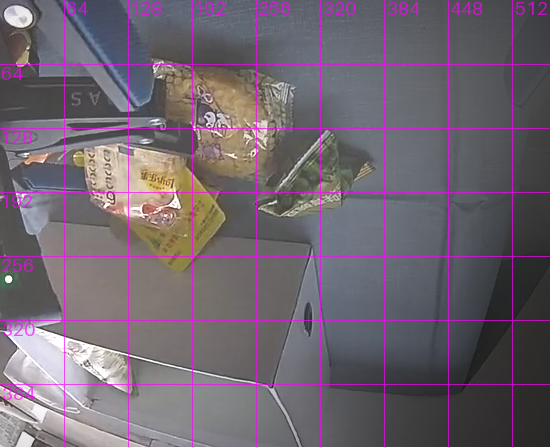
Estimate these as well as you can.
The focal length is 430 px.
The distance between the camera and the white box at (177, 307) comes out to 296 mm.
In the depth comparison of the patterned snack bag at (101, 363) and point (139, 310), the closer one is point (139, 310).
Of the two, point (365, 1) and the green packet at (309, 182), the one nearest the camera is point (365, 1).
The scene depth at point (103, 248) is 357 mm.
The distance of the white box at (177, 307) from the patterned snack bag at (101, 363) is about 202 mm.
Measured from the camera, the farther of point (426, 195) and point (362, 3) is point (426, 195).
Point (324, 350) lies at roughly 408 mm from the camera.
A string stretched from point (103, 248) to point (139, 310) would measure 88 mm.
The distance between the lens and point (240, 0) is 208 mm.
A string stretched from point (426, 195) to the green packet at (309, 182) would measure 80 mm.
